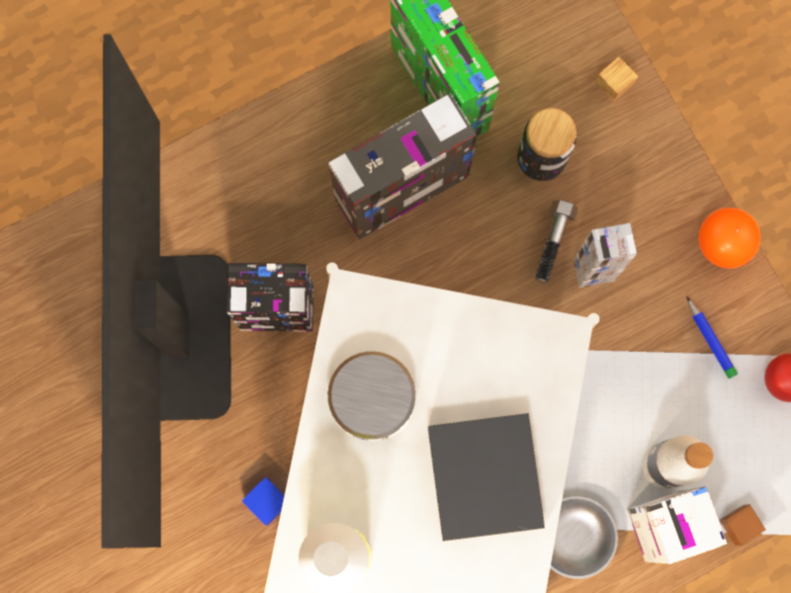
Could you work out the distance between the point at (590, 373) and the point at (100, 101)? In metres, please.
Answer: around 1.36 m
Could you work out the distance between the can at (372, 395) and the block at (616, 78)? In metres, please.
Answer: around 0.76 m
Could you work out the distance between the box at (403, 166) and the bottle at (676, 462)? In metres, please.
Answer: around 0.48 m
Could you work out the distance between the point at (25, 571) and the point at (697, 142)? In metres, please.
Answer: around 1.06 m
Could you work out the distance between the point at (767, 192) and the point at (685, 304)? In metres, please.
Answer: around 0.99 m
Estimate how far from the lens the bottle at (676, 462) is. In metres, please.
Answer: around 1.77 m
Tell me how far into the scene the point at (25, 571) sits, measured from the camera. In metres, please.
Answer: around 1.92 m
